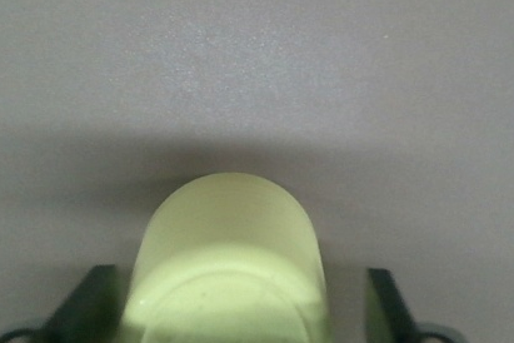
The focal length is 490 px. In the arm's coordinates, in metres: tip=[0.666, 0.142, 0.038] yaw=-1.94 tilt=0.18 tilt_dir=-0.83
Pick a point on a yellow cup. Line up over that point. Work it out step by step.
Yellow cup: pixel (226, 326)
Where the gripper would land: (246, 285)
Error right in the image ~ -0.005 m
Error up in the image ~ 0.002 m
Image right, in the arm's axes = (cos(yaw), sin(yaw)) = (cos(-1.94), sin(-1.94)) = (-0.361, -0.933)
Image up, in the arm's axes = (-sin(yaw), cos(yaw)) = (0.933, -0.361)
Move = error right * image right + error up * image up = -0.005 * (-0.361, -0.933) + 0.002 * (0.933, -0.361) = (0.004, 0.004) m
New position = tip + move = (0.666, 0.142) + (0.004, 0.004) = (0.670, 0.146) m
Distance to move = sqrt(0.004**2 + 0.004**2) = 0.006 m
Lined up before the move (within 0.02 m)? 0.006 < 0.02, so yes
